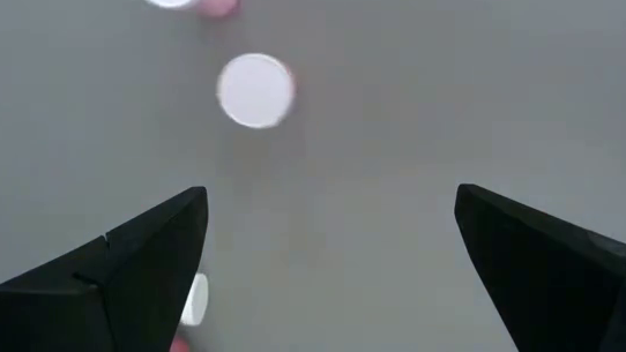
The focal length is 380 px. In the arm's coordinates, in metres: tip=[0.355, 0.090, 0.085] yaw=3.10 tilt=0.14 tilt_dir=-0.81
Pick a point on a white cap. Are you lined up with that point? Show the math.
White cap: at (256, 81)
Going straight down, the gripper lands at: (342, 133)
Gap right in the image ~ -0.030 m
Gap up in the image ~ 0.032 m
Image right, in the arm's axes = (cos(yaw), sin(yaw)) = (cos(3.10), sin(3.10)) = (-0.999, 0.042)
Image up, in the arm's axes = (-sin(yaw), cos(yaw)) = (-0.042, -0.999)
Move = gap right * image right + gap up * image up = -0.030 * (-0.999, 0.042) + 0.032 * (-0.042, -0.999) = (0.029, -0.033) m
New position = tip + move = (0.355, 0.090) + (0.029, -0.033) = (0.384, 0.057) m
Length of the move = sqrt(0.029**2 + (-0.033)**2) = 0.044 m
Lined up (within 0.02 m)? 0.044 >= 0.02, so no
